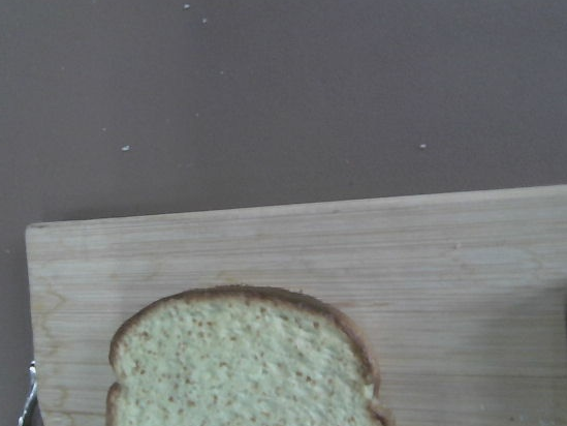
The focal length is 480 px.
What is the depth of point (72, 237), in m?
0.213
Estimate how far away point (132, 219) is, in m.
0.205
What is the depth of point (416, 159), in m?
0.190
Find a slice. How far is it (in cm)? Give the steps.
Location: (242, 378)
Endpoints: (117, 380), (379, 380)
Size in pixels = 379 - 117 = 262 px
Real size ≈ 10.1 cm
Distance from the camera = focal length × real size / size in pixels = 480 × 10.1 / 262 = 18.5 cm
